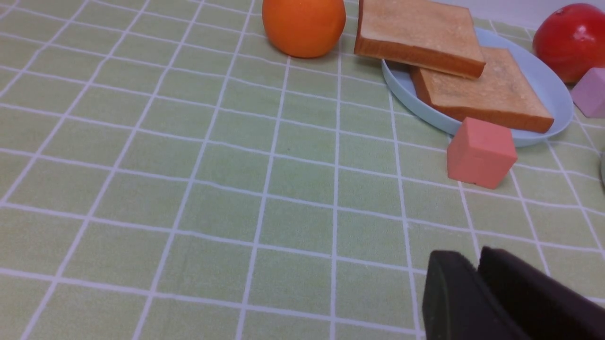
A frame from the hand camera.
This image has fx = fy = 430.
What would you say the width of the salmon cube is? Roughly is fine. I'd estimate 2 inches.
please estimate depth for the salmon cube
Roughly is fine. 12 inches or so.
